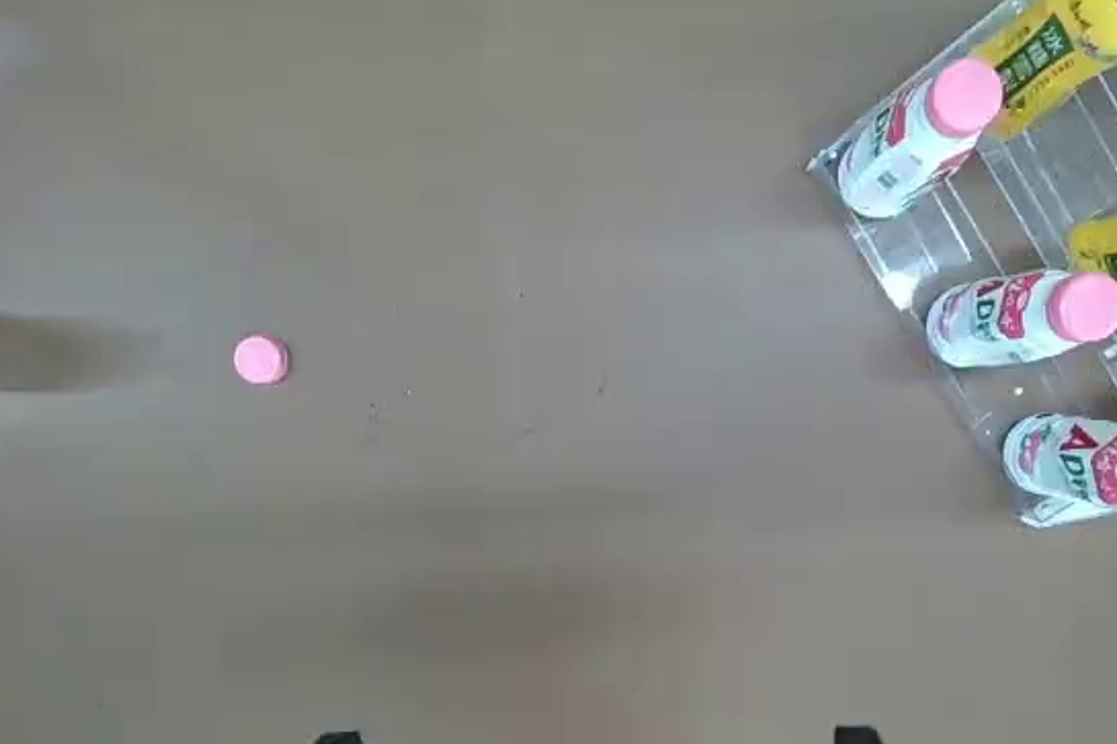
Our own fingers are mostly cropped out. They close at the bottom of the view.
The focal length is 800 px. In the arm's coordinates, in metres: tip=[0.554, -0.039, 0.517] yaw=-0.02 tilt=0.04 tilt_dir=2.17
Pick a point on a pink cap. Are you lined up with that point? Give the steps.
Pink cap: pixel (964, 103)
Going straight down, the gripper lands at: (657, 470)
Error right in the picture ≈ 0.180 m
Error up in the picture ≈ 0.227 m
Picture right, in the arm's axes = (cos(yaw), sin(yaw)) = (cos(-0.02), sin(-0.02)) = (1.000, -0.020)
Picture up, in the arm's axes = (-sin(yaw), cos(yaw)) = (0.020, 1.000)
Move = error right × picture right + error up × picture up = 0.180 × (1.000, -0.020) + 0.227 × (0.020, 1.000) = (0.185, 0.223) m
Target = tip + move = (0.554, -0.039) + (0.185, 0.223) = (0.739, 0.184) m
Distance to move = √(0.185² + 0.223²) = 0.290 m
Lined up (within 0.02 m)? 0.290 ≥ 0.02, so no
